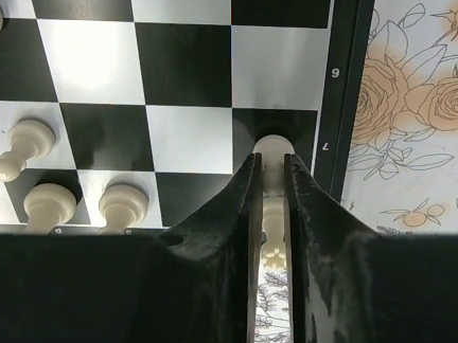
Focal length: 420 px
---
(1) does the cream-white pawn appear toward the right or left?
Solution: left
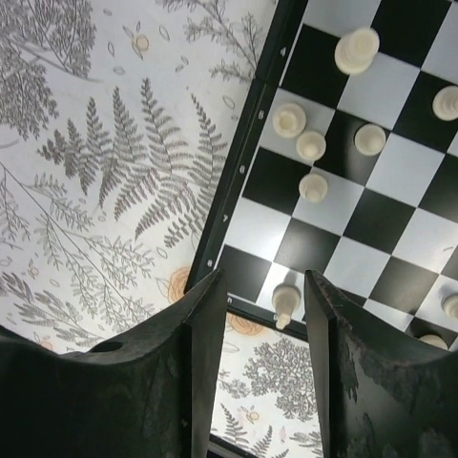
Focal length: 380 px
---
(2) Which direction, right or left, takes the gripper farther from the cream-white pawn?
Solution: left
